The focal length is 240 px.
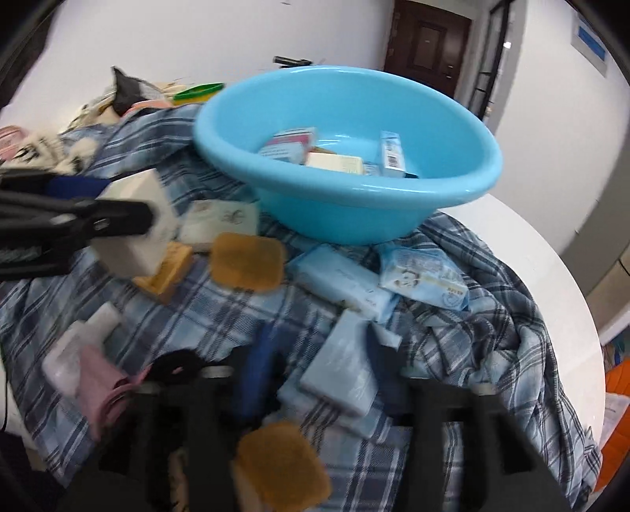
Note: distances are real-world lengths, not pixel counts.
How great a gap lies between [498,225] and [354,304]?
0.325 metres

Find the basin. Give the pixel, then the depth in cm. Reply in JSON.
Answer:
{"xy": [346, 204], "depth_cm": 12.1}

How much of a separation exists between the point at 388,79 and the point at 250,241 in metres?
0.298

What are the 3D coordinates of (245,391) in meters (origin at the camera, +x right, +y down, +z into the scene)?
(-0.022, 0.041, 0.069)

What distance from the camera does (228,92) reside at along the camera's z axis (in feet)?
0.690

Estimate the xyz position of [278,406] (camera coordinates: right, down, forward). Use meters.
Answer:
(-0.022, 0.089, 0.132)

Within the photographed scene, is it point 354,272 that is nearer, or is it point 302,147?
point 354,272

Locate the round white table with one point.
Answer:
[551, 275]

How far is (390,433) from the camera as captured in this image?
0.119 m

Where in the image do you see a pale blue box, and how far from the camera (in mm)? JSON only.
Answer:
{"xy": [342, 374], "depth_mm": 137}

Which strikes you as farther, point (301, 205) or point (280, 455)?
point (301, 205)

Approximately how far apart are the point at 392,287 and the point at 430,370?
7.2cm

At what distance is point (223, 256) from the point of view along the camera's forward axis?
18.8cm

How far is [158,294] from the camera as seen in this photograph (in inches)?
6.30

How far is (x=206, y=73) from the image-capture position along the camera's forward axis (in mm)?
652

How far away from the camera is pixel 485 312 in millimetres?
159

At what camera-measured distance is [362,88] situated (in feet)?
0.911

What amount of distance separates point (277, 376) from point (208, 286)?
9.7 centimetres

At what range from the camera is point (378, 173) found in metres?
0.235

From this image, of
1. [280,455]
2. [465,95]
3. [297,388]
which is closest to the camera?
[280,455]
